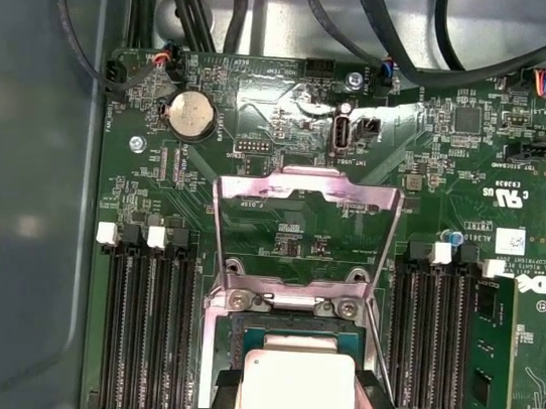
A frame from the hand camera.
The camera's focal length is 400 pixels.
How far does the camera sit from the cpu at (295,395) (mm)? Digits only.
146
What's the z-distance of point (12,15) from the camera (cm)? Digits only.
11.7
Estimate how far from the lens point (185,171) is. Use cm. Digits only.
17.8
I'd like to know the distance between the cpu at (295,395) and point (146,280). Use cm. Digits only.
7.8
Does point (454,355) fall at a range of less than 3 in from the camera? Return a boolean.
false
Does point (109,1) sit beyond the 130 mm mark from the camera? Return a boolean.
true
